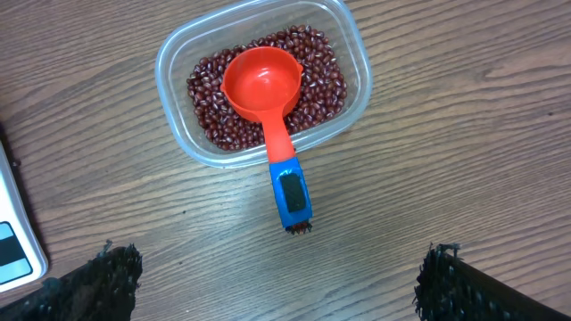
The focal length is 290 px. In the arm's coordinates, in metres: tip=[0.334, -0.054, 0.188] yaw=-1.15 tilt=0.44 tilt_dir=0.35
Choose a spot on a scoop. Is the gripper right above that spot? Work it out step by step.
Scoop: pixel (260, 85)
Spot straight below the gripper: (279, 212)
Offset right in the picture ≈ -0.016 m
Offset up in the picture ≈ 0.103 m
Picture right, in the arm's axes = (cos(yaw), sin(yaw)) = (cos(-1.15), sin(-1.15)) = (0.408, -0.913)
Picture up, in the arm's axes = (-sin(yaw), cos(yaw)) = (0.913, 0.408)
Move = offset right × picture right + offset up × picture up = -0.016 × (0.408, -0.913) + 0.103 × (0.913, 0.408) = (0.088, 0.057) m
Goal = tip + move = (0.334, -0.054) + (0.088, 0.057) = (0.422, 0.003) m
Distance to move = √(0.088² + 0.057²) = 0.105 m
Lined up (within 0.02 m)? 0.105 ≥ 0.02, so no
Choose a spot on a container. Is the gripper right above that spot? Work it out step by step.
Container: pixel (169, 61)
Spot straight below the gripper: (279, 212)
Offset right in the picture ≈ -0.084 m
Offset up in the picture ≈ 0.111 m
Picture right, in the arm's axes = (cos(yaw), sin(yaw)) = (cos(-1.15), sin(-1.15)) = (0.408, -0.913)
Picture up, in the arm's axes = (-sin(yaw), cos(yaw)) = (0.913, 0.408)
Move = offset right × picture right + offset up × picture up = -0.084 × (0.408, -0.913) + 0.111 × (0.913, 0.408) = (0.067, 0.122) m
Goal = tip + move = (0.334, -0.054) + (0.067, 0.122) = (0.401, 0.068) m
Distance to move = √(0.067² + 0.122²) = 0.139 m
Lined up (within 0.02 m)? 0.139 ≥ 0.02, so no
